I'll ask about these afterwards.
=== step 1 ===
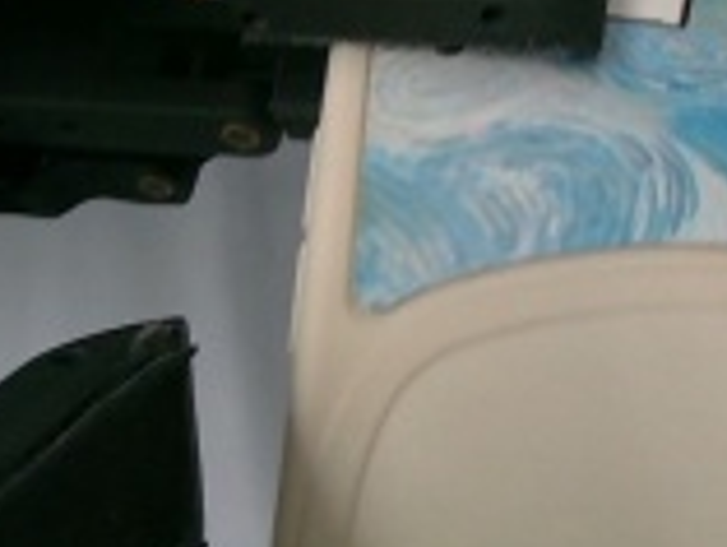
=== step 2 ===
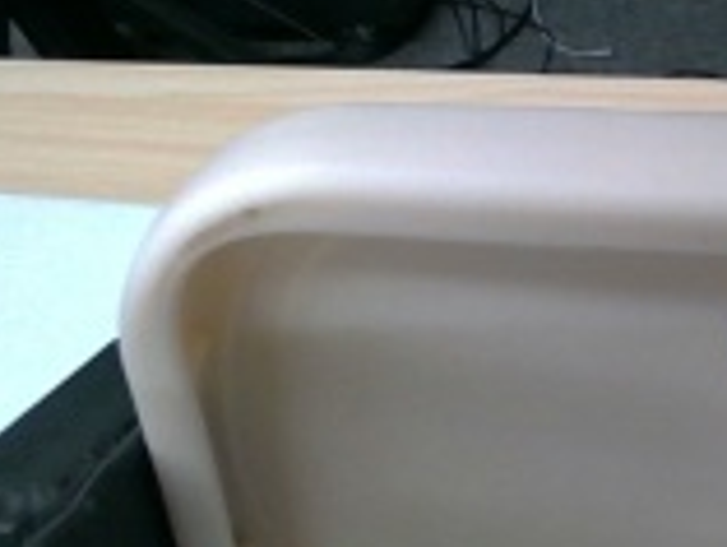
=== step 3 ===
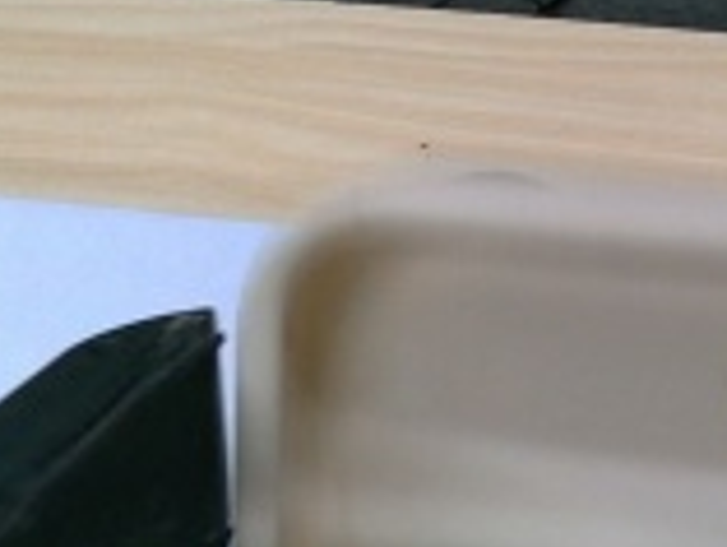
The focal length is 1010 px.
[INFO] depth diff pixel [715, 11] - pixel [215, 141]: 851 mm
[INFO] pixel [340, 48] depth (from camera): 301 mm
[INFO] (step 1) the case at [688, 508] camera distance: 91 mm
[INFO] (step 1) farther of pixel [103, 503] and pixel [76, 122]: Pixel [76, 122]
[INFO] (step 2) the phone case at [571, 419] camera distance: 74 mm
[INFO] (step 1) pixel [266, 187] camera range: 265 mm
